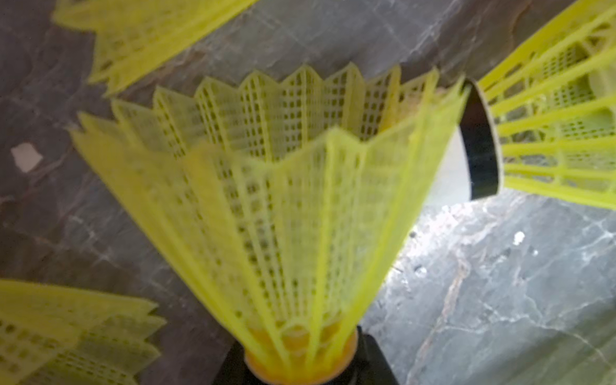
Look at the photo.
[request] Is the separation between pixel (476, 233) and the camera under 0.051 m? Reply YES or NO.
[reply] NO
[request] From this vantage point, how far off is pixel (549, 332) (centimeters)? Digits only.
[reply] 11.1
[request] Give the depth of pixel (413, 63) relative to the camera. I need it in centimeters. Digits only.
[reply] 9.6
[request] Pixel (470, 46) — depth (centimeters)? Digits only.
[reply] 9.6
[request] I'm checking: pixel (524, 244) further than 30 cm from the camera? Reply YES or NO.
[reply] NO
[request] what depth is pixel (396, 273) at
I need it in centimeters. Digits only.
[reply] 10.4
